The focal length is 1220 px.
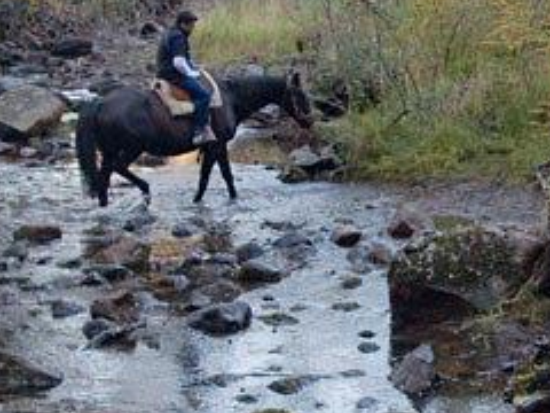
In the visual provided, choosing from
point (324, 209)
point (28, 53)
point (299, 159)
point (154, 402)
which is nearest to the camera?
point (154, 402)

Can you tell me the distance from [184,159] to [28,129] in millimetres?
2731

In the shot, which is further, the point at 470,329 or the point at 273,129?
the point at 273,129

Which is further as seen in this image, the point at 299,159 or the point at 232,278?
the point at 299,159

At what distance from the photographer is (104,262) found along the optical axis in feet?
36.8

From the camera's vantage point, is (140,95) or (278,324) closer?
(278,324)

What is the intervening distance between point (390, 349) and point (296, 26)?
14.6 metres

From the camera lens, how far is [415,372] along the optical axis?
7.63m

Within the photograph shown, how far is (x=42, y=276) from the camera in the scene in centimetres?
1083

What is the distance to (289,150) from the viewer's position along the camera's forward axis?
18147 millimetres

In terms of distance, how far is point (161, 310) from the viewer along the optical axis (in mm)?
9626

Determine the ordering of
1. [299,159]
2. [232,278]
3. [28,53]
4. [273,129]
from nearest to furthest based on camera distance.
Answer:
1. [232,278]
2. [299,159]
3. [273,129]
4. [28,53]

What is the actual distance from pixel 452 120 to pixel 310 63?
13.9ft

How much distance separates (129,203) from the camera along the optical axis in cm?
1432

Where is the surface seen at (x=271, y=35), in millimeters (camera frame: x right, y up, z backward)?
(-59, 3380, -24243)

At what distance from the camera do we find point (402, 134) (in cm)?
1583

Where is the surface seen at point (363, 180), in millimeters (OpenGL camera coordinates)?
(1106, 330, -15247)

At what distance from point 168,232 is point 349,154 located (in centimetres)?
364

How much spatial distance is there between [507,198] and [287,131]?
248 inches

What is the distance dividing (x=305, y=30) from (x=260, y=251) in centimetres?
944

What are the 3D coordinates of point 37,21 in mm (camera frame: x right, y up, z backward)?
(-5738, 4490, -30263)

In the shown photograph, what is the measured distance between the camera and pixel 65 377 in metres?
8.08

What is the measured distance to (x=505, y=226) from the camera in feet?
30.9
